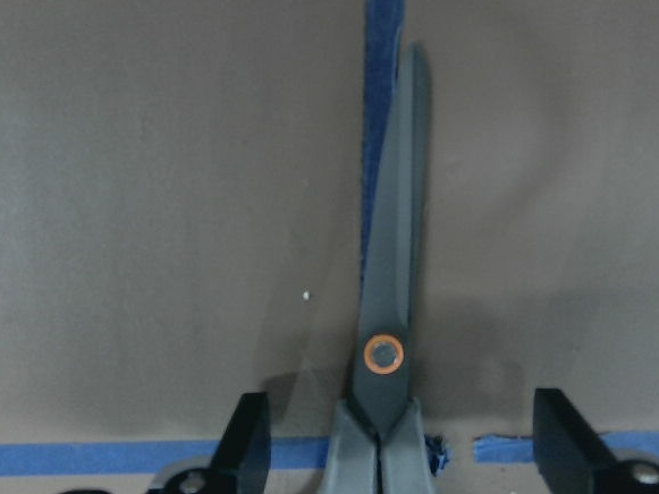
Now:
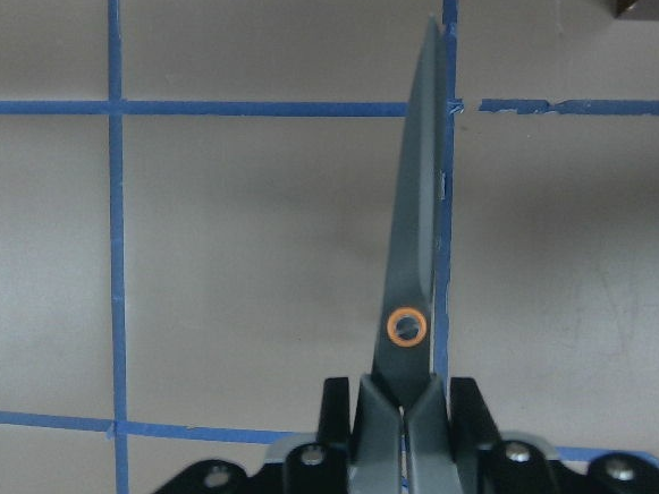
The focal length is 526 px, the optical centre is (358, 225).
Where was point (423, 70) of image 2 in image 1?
moved
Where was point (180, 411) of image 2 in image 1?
out of view
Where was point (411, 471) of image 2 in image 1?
moved
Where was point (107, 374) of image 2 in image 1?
out of view
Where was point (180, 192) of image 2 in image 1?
out of view
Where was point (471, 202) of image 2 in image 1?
out of view
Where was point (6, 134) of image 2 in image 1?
out of view
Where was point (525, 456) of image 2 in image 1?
on the gripper
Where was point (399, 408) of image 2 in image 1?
moved
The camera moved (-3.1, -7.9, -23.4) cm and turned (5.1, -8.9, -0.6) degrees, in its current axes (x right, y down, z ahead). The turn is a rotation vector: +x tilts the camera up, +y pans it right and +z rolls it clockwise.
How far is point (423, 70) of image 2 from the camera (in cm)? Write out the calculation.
Same point in image 1: it moved, so can't triangulate
Estimated depth: about 15.9 cm
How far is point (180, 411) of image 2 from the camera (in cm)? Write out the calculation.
Same point in image 1: out of view, so can't triangulate
Estimated depth: about 39.7 cm
